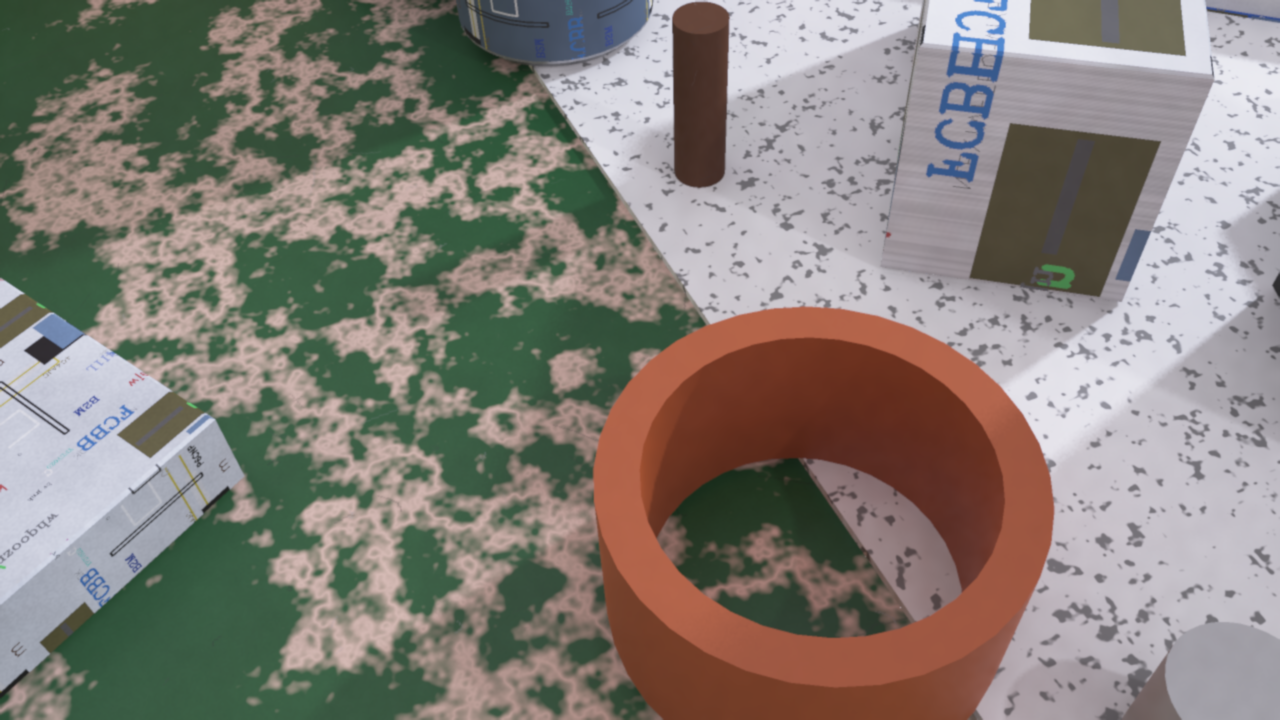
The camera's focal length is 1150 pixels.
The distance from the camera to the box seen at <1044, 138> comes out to 29.9 cm.
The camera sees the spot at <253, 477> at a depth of 30.8 cm.
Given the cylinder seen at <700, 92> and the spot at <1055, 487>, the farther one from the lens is the cylinder seen at <700, 92>.
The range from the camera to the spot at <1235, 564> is 27.8 cm.
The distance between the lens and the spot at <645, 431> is 25.1 cm.
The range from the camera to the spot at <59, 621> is 27.4 cm.
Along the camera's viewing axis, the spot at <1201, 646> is 22.9 cm out.
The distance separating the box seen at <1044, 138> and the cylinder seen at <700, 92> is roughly 10.1 cm.
